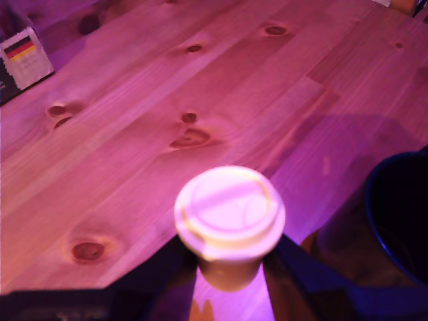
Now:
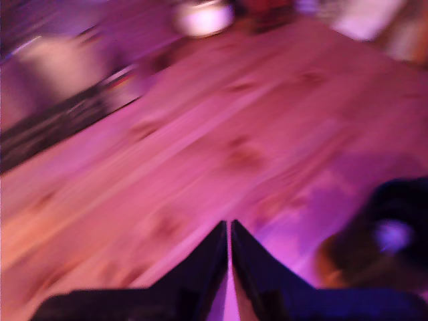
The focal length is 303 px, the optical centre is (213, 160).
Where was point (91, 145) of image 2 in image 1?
out of view
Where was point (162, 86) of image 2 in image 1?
[88, 54]
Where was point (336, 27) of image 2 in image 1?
out of view
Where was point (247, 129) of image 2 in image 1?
[200, 101]
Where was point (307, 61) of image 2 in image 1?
[272, 12]
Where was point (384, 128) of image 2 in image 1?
[371, 86]
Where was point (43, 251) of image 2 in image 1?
out of view
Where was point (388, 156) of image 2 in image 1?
[379, 121]
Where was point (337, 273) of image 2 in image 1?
hidden
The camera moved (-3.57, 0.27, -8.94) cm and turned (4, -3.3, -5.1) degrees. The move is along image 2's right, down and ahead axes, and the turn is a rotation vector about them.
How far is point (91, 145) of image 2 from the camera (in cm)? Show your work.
Match in image 1: out of view, so can't triangulate
Depth ~ 38.1 cm
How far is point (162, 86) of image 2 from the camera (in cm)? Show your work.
Match in image 1: (88, 54)
Lens distortion: small
Without the rotation = (88, 54) rotated by (-4, 3.3, 5.1) degrees = (119, 70)
Parallax in x = 119 - 162 = -43 px
Pixels from centre = 119 - 213 = -94 px
Depth = (focal length * move right - pixels from centre * move ahead) / parallax = (303 * (-3.57) - (-94) * (-8.94)) / (-43) = (-1081.71 - 840.36) / (-43) = -1922.07 / (-43) = 44.7 cm
